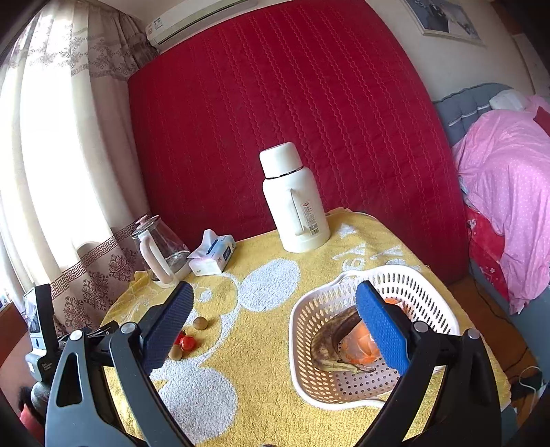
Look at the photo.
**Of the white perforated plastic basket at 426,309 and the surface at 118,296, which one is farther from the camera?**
The surface at 118,296 is the farther one.

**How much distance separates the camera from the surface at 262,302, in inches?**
Depth: 14.7 inches.

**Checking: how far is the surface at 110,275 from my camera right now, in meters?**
Roughly 0.734 meters.

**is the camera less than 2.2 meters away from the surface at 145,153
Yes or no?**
yes

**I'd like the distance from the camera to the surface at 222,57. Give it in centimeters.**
89.5 centimeters or so.

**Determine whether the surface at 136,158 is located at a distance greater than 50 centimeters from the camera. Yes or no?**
yes

